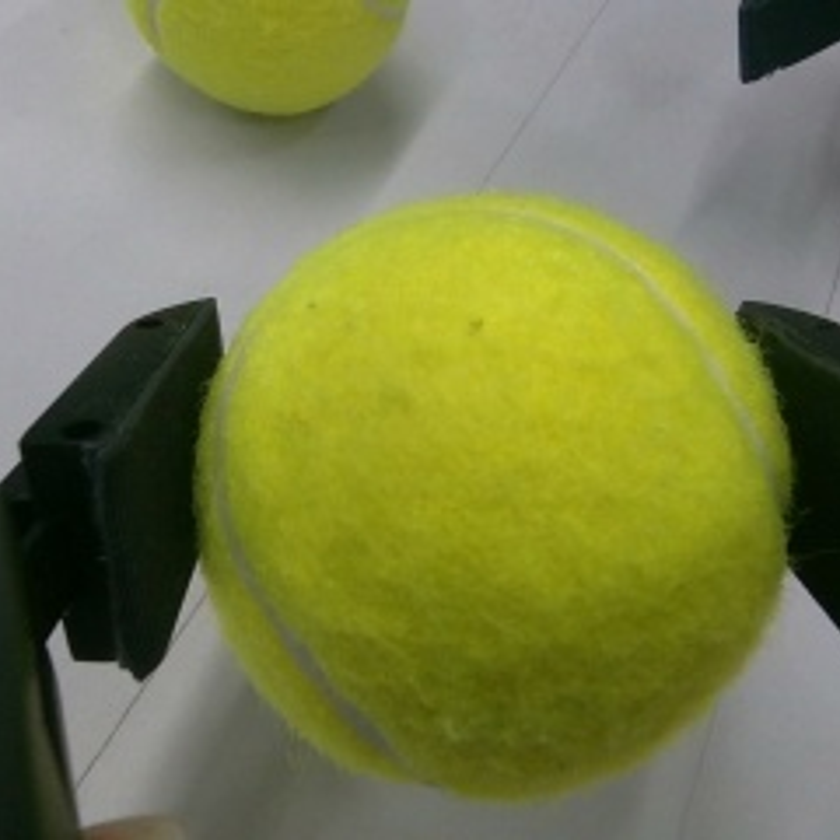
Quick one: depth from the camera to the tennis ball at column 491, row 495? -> 71 millimetres.
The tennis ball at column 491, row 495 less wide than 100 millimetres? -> Yes.
